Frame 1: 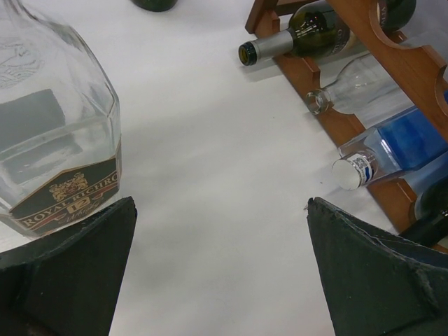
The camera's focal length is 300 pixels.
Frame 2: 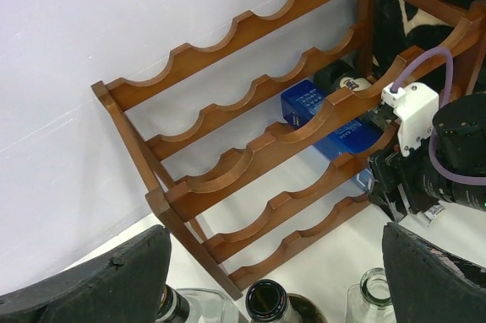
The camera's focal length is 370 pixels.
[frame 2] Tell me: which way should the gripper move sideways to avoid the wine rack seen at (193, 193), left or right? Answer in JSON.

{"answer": "right"}

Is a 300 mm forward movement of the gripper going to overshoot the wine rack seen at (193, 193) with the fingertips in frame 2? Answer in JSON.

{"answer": true}

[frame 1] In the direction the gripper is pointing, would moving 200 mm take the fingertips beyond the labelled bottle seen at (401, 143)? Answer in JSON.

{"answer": true}

